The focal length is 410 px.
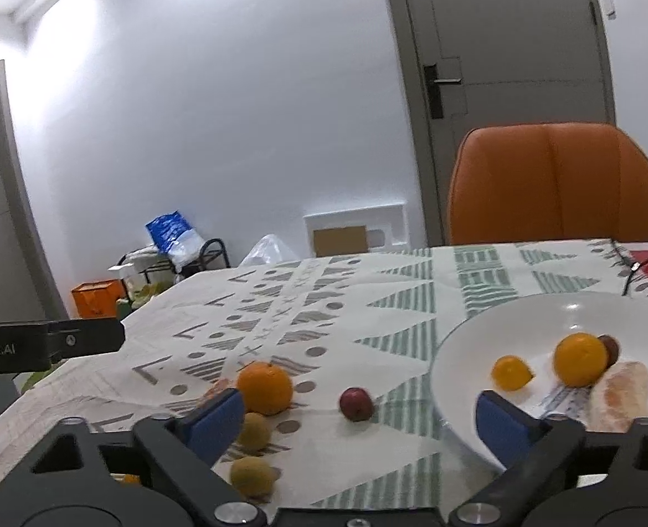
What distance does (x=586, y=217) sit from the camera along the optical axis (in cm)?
69.5

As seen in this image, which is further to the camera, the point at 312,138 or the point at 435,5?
the point at 312,138

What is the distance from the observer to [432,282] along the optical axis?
0.450 meters

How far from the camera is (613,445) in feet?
0.216

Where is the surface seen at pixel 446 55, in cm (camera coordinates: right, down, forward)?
(47.2, -84.8, 146.4)

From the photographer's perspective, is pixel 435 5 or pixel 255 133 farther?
pixel 255 133

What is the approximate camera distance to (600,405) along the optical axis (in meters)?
0.190

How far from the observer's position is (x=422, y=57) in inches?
58.94

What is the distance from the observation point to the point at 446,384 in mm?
236

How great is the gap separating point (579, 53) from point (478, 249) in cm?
139.2

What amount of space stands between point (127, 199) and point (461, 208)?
201.5 centimetres

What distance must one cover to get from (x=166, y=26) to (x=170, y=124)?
529 millimetres

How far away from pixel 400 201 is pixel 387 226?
4.90 inches

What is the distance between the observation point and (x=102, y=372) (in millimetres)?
406

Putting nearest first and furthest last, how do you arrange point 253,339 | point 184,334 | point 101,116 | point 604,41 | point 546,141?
1. point 253,339
2. point 184,334
3. point 546,141
4. point 604,41
5. point 101,116

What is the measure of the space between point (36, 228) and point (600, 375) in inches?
116.67

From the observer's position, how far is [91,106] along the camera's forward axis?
2022mm

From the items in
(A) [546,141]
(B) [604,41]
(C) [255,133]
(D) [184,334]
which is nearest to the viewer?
(D) [184,334]

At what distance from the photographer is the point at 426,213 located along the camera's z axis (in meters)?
1.714

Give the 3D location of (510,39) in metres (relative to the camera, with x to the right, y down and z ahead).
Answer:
(0.719, -0.917, 1.358)

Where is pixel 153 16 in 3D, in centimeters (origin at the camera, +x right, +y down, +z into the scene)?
(-90.5, -128.6, 173.9)

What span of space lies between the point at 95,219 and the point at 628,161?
2593mm

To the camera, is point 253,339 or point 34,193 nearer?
point 253,339
